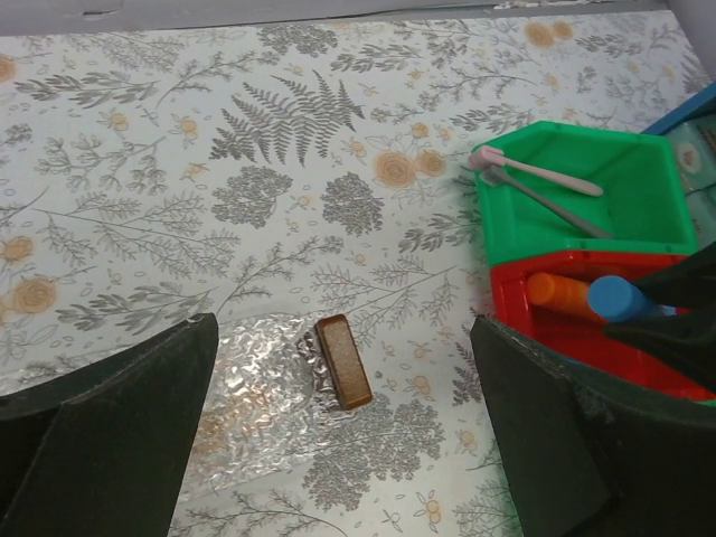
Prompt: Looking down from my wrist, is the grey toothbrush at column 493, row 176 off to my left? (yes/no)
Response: No.

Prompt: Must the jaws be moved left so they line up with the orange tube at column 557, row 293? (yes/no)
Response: No.

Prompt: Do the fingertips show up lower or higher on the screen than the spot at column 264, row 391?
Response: Higher.

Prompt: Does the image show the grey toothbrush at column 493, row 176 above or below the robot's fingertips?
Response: Above.

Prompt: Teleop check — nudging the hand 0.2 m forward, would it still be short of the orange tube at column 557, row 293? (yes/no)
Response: No.

